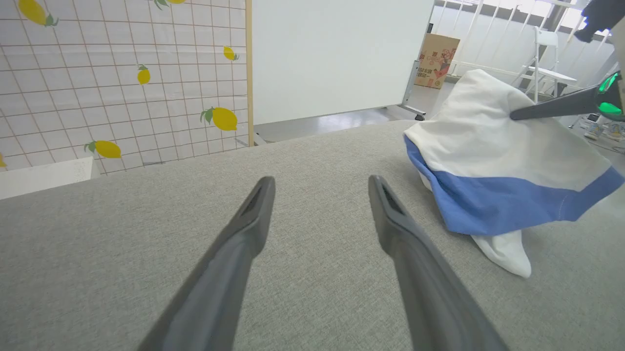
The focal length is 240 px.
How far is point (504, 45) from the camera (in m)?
2.700
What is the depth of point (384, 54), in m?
1.296
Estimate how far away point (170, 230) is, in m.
0.211
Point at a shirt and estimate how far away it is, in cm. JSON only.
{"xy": [488, 141], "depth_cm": 27.7}
